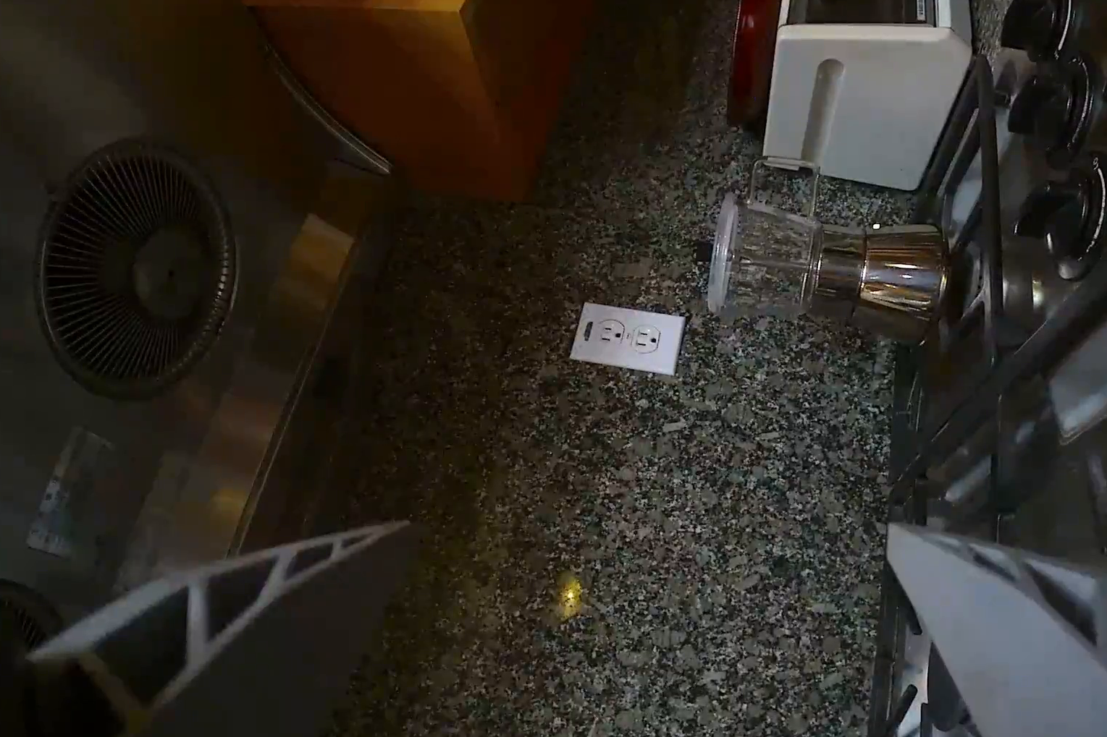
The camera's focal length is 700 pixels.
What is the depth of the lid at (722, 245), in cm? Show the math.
Physical size ≈ 9.8 cm
Edge pixels: (714, 312), (729, 192)
Size in the image = √((729 - 714)² + (312 - 192)²) = 121 px
Distance = focal length · physical size / size in the image = 700 · 9.8 / 121 = 56.7 cm
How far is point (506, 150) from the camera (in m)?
0.76
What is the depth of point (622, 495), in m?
0.68
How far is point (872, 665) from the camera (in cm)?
60.3
